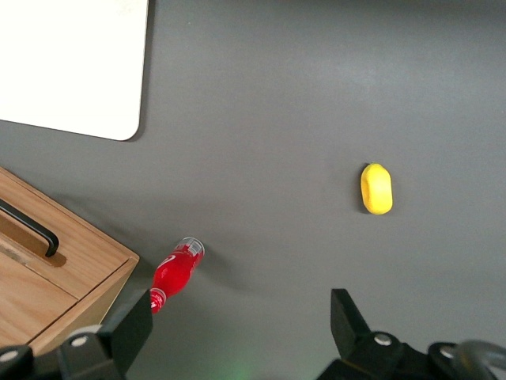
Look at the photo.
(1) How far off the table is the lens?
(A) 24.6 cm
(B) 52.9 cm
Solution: B
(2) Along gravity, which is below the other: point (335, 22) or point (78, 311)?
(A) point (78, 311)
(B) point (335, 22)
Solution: B
